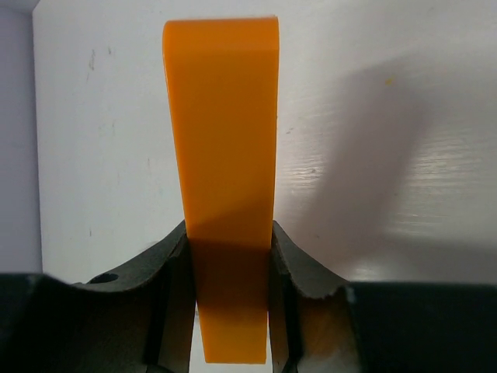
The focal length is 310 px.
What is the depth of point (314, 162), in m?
0.177
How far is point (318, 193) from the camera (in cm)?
17.6
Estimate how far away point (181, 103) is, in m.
0.084
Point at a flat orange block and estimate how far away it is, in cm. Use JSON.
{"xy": [224, 132], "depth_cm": 8.8}
